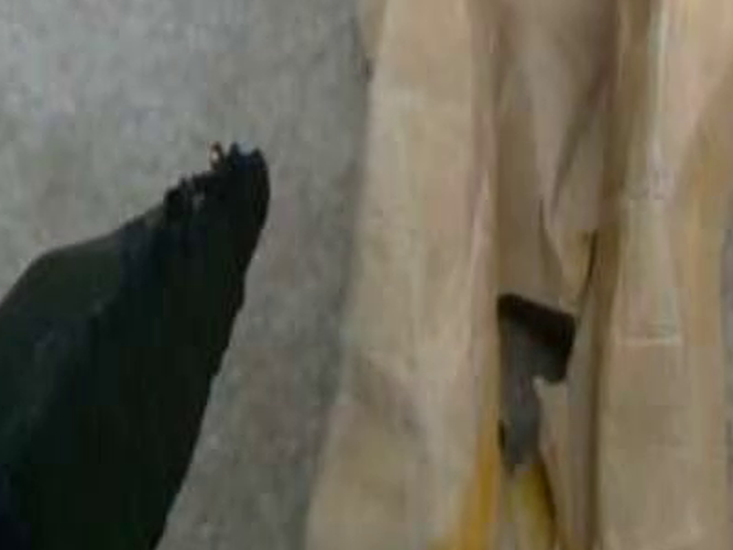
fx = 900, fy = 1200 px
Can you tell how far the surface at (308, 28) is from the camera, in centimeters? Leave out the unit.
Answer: 18.9
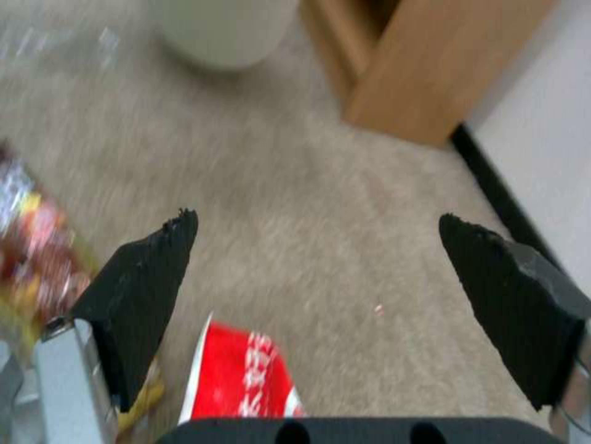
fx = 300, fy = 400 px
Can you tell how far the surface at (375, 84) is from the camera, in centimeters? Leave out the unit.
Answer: 50.6
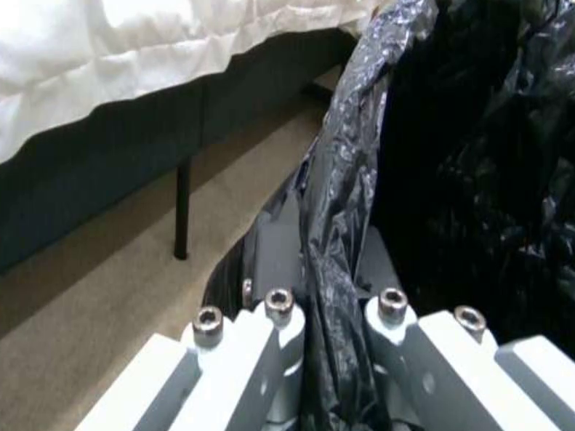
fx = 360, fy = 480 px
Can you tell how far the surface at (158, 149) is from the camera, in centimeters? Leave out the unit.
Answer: 50.8
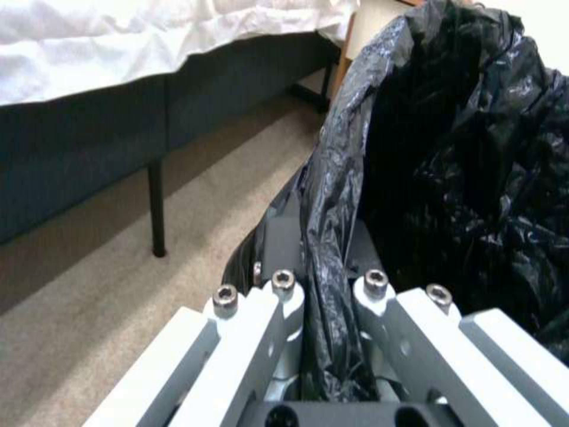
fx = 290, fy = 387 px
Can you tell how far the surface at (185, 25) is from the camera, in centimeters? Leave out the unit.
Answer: 36.0
